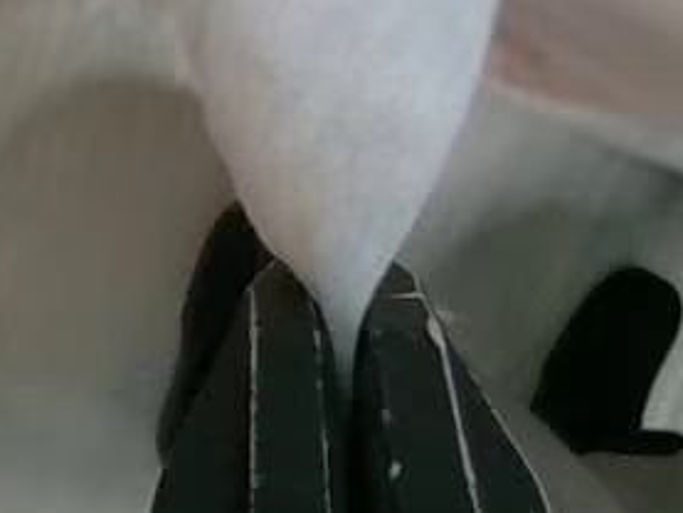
**Question:** Estimate the distance between the camera and the spot at pixel (x=97, y=210). Round it.
**Answer:** 59 cm.

**Question:** Find the depth of the spot at pixel (x=408, y=403). Round it.
**Answer:** 8 cm.

**Question:** For this image, is the spot at pixel (x=284, y=314) less than 20 cm away from the camera? (yes/no)
**Answer:** Yes.

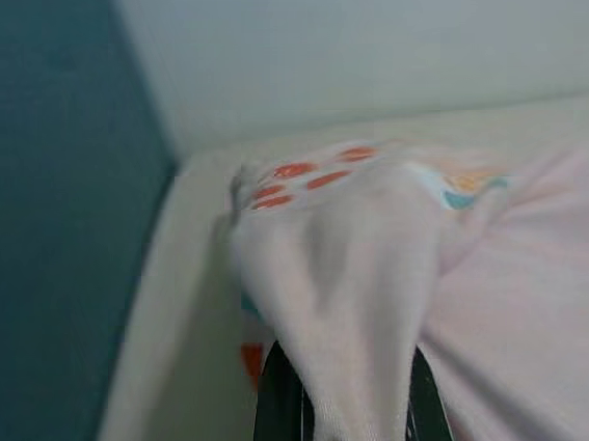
**Question:** Estimate the distance between the camera and the spot at pixel (x=322, y=424). Round it.
**Answer:** 7 cm.

**Question:** Find the depth of the spot at pixel (x=413, y=414). Round it.
**Answer:** 7 cm.

**Question:** For this image, is the spot at pixel (x=408, y=253) less than 4 cm away from the camera? (yes/no)
**Answer:** No.

